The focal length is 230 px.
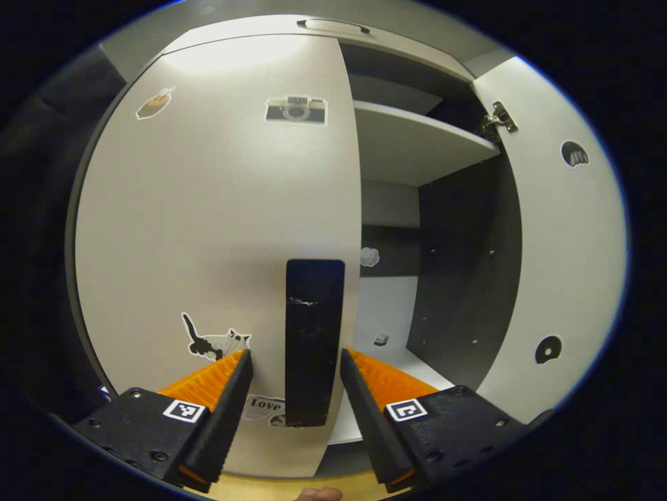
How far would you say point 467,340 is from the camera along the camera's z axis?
11.83 inches

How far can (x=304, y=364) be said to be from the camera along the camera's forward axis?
11.3 centimetres

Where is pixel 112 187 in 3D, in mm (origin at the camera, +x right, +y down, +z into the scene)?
(-168, -59, 100)

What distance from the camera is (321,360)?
4.52 inches

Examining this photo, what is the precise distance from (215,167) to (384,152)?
0.237m

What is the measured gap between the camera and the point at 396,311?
0.518 metres

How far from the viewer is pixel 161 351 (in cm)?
11.4

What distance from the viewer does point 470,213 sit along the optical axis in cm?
32.0

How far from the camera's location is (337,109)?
13.7 centimetres

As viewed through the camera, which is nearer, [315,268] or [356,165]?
[315,268]

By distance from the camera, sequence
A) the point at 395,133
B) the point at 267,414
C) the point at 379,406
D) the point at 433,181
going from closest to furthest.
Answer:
the point at 379,406 → the point at 267,414 → the point at 395,133 → the point at 433,181

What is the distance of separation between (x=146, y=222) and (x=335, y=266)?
13.0 centimetres

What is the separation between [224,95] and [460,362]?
51.1cm

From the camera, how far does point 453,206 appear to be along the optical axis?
1.209ft

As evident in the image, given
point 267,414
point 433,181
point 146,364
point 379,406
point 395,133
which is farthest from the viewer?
point 433,181

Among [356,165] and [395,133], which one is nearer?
[356,165]

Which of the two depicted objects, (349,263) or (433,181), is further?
(433,181)

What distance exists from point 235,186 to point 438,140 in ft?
0.809

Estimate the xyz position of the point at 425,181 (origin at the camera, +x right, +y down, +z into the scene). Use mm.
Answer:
(203, -164, 431)

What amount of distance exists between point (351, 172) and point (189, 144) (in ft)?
0.382

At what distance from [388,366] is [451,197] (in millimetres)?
372

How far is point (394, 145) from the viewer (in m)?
0.257

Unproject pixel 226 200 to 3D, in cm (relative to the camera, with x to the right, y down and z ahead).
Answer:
(-6.5, -3.6, 12.3)
